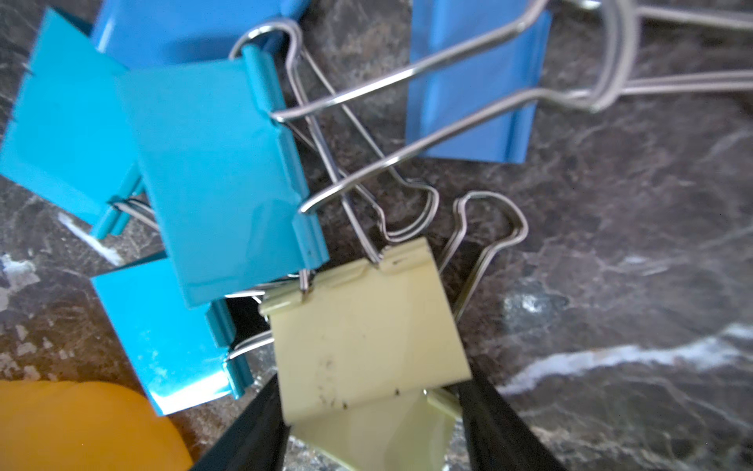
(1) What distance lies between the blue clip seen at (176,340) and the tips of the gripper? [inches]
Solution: The separation between the fingertips and the blue clip seen at (176,340) measures 2.7 in.
